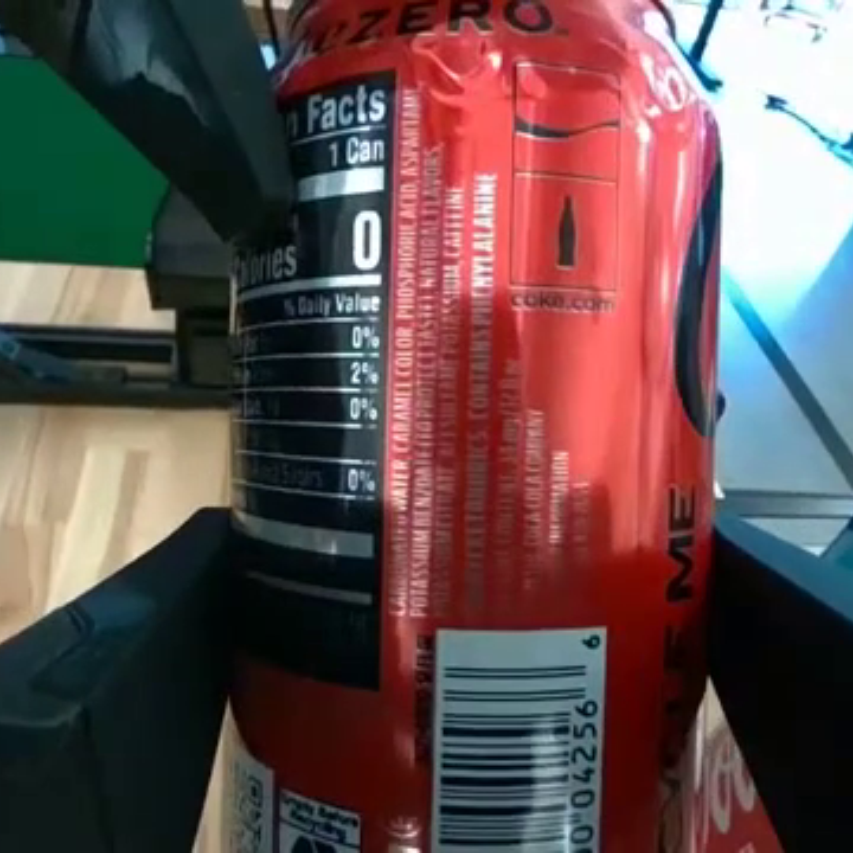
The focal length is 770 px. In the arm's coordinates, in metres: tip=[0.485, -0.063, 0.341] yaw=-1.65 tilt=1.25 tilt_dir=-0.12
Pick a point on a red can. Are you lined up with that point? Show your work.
Red can: at (477, 316)
Where the gripper would land, going straight down: (486, 550)
Gap right in the image ≈ -0.010 m
Gap up in the image ≈ -0.006 m, ignoring height (the point only appears above the landing spot because of the viewpoint)
Image right, in the arm's axes = (cos(yaw), sin(yaw)) = (cos(-1.65), sin(-1.65)) = (-0.079, -0.997)
Image up, in the arm's axes = (-sin(yaw), cos(yaw)) = (0.997, -0.079)
Move = gap right · image right + gap up · image up = -0.010 · (-0.079, -0.997) + (-0.006) · (0.997, -0.079) = (-0.005, 0.010) m
Target = tip + move = (0.485, -0.063) + (-0.005, 0.010) = (0.480, -0.053) m
Length of the move = √((-0.005)² + 0.010²) = 0.011 m
Lined up (within 0.02 m)? 0.011 < 0.02, so yes
